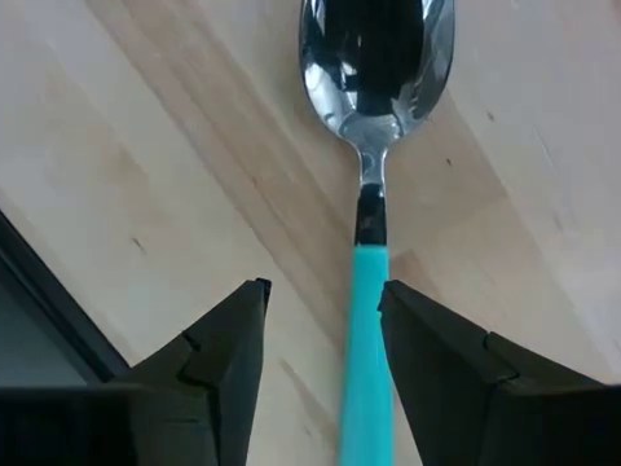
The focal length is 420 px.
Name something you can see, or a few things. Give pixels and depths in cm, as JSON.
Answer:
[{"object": "teal handle", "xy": [368, 324], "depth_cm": 12.9}]

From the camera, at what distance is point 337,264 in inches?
5.29

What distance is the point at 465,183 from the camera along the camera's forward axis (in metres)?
0.124

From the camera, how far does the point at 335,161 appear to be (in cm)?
12.5

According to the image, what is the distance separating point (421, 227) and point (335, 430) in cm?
8.1

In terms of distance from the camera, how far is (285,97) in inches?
4.76

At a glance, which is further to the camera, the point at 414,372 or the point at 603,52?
the point at 603,52

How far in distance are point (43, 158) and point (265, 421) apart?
120mm

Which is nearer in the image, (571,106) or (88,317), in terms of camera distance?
(571,106)

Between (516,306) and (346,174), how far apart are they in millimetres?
68

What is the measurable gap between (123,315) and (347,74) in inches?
4.39

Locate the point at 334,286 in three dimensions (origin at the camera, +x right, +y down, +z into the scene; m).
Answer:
(0.008, 0.017, 0.137)

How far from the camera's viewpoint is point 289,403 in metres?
0.153

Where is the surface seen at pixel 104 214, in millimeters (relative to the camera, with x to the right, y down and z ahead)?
(-69, -6, 137)

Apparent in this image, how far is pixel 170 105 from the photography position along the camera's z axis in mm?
125

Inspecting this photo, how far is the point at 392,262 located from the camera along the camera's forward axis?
0.434ft

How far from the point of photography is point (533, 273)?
0.130 meters

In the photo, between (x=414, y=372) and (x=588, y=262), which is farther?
(x=588, y=262)
